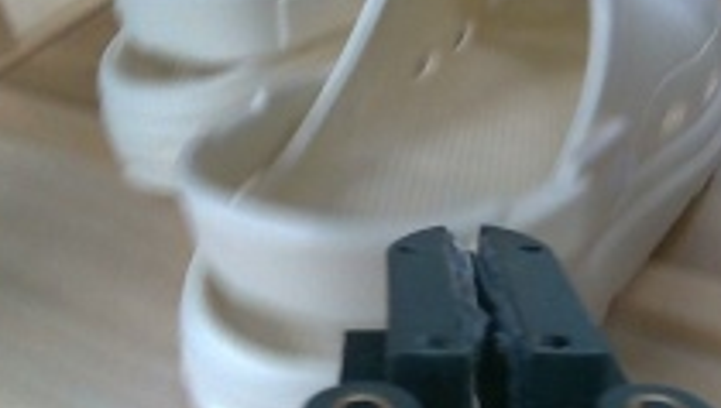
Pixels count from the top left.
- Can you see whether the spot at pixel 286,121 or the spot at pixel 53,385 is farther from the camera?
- Looks like the spot at pixel 53,385.
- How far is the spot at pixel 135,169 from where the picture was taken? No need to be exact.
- 11 in from the camera.
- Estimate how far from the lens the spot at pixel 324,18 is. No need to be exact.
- 10 in.
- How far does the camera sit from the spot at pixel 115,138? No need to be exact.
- Approximately 10 in.
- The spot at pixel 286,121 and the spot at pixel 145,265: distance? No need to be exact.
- Just about 4 in.
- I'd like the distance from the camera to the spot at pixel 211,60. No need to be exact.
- The spot at pixel 211,60 sits about 10 in away.
